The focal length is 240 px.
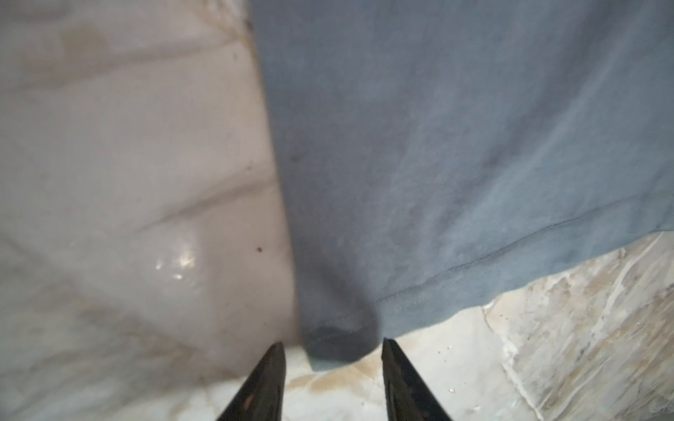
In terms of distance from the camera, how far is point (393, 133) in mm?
77

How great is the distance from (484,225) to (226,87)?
0.104 metres

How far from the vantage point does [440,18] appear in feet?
0.230

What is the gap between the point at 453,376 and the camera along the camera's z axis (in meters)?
0.130

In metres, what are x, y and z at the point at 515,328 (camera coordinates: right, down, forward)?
(0.102, 0.057, 0.132)

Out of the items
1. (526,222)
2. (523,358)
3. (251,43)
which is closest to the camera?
(251,43)

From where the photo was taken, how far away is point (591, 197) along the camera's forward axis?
108 mm

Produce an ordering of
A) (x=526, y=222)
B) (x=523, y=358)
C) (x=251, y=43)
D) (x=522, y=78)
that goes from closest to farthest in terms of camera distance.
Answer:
(x=251, y=43) < (x=522, y=78) < (x=526, y=222) < (x=523, y=358)

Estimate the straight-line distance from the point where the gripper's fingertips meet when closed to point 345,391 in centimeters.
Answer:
3.0

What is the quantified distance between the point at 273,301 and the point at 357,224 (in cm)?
4.0

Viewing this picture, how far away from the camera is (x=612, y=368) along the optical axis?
0.181 m

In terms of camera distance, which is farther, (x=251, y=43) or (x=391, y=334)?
(x=391, y=334)

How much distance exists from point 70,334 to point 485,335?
0.563 ft

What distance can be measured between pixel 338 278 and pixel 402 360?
3.3 cm

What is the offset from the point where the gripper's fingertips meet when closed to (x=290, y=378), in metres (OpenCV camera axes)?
(-0.017, 0.011, 0.005)

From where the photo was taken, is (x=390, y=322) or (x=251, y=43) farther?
(x=390, y=322)

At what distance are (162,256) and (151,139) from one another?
0.032 m

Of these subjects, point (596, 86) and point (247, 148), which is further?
point (596, 86)

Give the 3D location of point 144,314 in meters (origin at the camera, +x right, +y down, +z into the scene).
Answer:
(-0.060, 0.028, 0.075)

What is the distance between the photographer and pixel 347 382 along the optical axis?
4.29 inches

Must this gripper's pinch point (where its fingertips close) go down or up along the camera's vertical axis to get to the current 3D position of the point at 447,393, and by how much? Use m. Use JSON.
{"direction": "down", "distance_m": 0.040}

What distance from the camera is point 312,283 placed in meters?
0.088

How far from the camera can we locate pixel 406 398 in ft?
0.209

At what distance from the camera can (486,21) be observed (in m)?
0.074

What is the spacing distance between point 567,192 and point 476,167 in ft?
0.168

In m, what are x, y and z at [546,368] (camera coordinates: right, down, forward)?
(0.140, 0.090, 0.154)

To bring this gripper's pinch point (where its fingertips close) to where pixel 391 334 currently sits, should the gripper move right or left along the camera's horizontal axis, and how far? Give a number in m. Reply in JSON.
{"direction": "right", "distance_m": 0.027}
